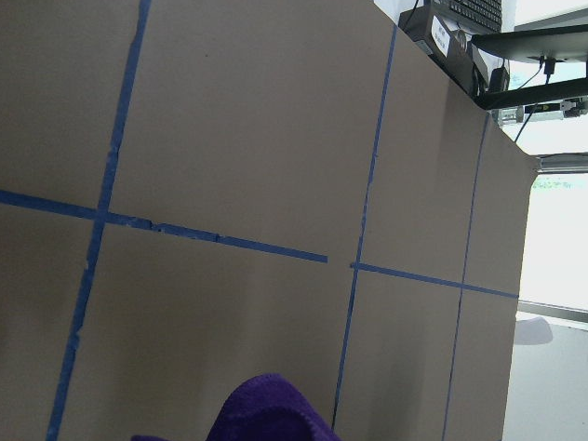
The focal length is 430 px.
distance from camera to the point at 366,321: 690 millimetres
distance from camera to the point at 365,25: 654 millimetres
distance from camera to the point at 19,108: 334 millimetres
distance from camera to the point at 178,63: 432 millimetres
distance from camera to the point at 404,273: 771 millimetres
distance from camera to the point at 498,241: 1108 millimetres
